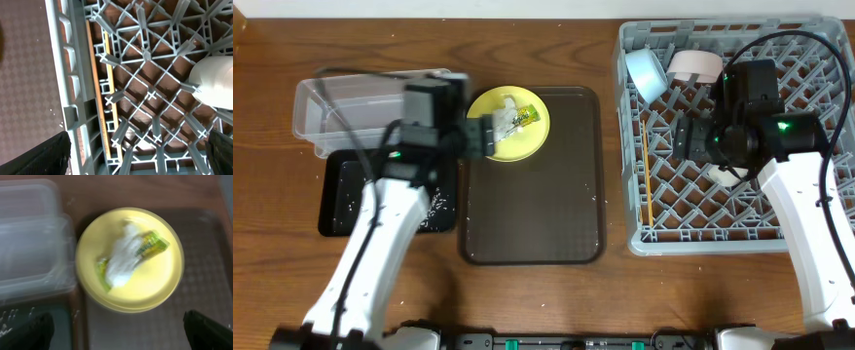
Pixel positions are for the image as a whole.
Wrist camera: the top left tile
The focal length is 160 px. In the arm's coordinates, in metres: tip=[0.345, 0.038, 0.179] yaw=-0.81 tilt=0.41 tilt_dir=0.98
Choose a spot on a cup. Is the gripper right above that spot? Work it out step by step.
Cup: pixel (232, 82)
Going straight down, the gripper lands at: (146, 103)
Offset right in the image ≈ 0.093 m
Offset up in the image ≈ 0.038 m
Image right, in the arm's axes = (cos(yaw), sin(yaw)) = (cos(-0.81), sin(-0.81)) = (0.689, -0.724)
Image up, in the arm's axes = (-sin(yaw), cos(yaw)) = (0.724, 0.689)
Move = offset right × image right + offset up × image up = 0.093 × (0.689, -0.724) + 0.038 × (0.724, 0.689) = (0.092, -0.041) m
New position = tip + move = (0.345, 0.038) + (0.092, -0.041) = (0.437, -0.003) m
Distance to move = √(0.092² + (-0.041)²) = 0.101 m
Lined up (within 0.02 m)? 0.101 ≥ 0.02, so no
